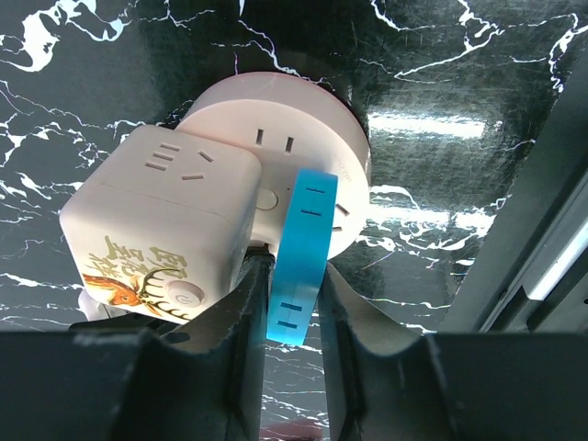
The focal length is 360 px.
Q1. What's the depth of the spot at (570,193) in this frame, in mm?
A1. 199 mm.

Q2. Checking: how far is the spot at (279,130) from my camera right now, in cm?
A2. 14.2 cm.

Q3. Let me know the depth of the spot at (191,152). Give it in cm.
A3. 13.8 cm.

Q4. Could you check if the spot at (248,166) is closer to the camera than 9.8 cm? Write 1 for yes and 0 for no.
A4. 0

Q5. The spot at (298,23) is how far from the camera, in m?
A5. 0.144 m.

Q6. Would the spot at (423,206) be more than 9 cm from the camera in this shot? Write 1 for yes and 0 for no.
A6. 1

